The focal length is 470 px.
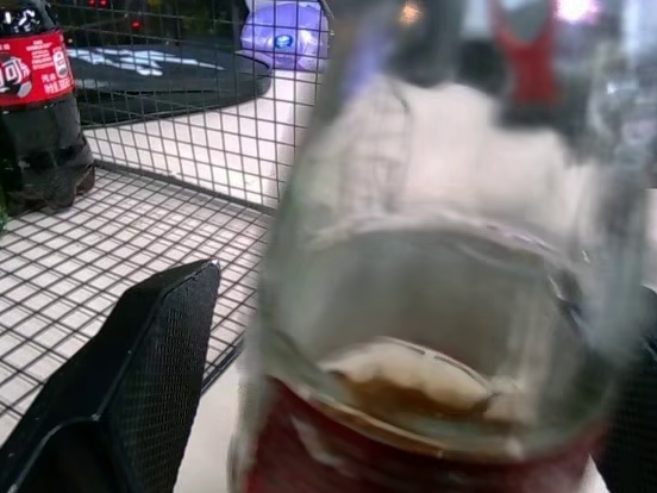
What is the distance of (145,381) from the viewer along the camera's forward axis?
0.067 meters

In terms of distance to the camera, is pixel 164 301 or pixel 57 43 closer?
pixel 164 301

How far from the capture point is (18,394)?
0.187 metres

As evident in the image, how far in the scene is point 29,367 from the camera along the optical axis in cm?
20.0

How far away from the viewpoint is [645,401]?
0.067m

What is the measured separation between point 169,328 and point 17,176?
0.848 ft

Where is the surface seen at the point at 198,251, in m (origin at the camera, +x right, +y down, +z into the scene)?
(-0.078, 0.003, 0.284)

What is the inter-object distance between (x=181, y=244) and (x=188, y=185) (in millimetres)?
82

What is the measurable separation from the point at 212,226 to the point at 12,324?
12.5cm

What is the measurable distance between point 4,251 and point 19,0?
0.451 feet

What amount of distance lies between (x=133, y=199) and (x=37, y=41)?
0.117m

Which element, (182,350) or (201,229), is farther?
(201,229)

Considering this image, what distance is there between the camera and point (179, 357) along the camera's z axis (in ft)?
0.256

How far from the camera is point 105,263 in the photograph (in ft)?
0.883

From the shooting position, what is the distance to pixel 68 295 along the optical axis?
243mm

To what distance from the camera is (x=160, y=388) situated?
7.1cm

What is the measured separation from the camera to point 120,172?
369mm

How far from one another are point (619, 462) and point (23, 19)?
1.015ft

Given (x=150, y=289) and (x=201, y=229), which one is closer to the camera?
(x=150, y=289)

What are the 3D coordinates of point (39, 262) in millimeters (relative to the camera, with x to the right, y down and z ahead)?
(-163, 9, 265)

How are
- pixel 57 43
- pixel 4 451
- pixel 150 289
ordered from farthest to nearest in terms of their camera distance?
pixel 57 43 → pixel 150 289 → pixel 4 451

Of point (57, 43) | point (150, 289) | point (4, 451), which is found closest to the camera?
point (4, 451)

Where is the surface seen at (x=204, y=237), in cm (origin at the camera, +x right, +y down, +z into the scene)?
(-7.8, -0.6, 29.7)
